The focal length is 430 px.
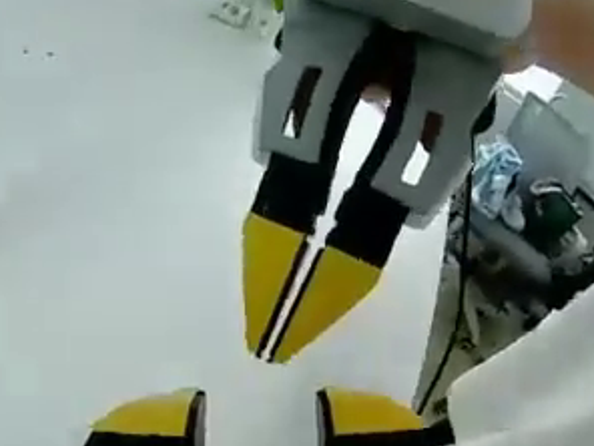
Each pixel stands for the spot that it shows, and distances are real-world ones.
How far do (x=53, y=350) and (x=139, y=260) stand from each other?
0.109 m

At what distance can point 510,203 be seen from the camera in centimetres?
147.6

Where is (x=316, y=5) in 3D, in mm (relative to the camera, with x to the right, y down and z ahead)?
(8, -75, 133)

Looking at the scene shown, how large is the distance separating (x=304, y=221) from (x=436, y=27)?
0.256 feet

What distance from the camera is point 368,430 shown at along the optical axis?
91mm

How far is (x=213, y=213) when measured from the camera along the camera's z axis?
404mm

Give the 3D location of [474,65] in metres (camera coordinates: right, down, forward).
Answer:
(0.064, -0.054, 0.133)

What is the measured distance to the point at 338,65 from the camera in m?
0.134

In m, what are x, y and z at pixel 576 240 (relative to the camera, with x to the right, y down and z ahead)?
(1.110, 0.084, 1.409)

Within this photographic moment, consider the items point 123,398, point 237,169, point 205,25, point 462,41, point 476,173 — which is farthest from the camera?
point 476,173

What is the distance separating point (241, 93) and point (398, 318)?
424 millimetres

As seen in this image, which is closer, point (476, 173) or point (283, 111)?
point (283, 111)

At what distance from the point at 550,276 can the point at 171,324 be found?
1635 mm

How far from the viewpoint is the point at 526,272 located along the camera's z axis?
1.483m

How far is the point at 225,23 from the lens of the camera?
0.917m

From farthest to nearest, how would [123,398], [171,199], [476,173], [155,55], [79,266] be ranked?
[476,173], [155,55], [171,199], [79,266], [123,398]

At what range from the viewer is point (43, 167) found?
0.332 metres

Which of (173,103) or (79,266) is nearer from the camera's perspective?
(79,266)

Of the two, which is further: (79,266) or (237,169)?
(237,169)

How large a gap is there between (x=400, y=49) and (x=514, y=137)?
5.823 ft

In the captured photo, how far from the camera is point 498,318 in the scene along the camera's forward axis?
1.769 m

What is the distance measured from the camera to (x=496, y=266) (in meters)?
1.620

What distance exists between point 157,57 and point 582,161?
1773 millimetres
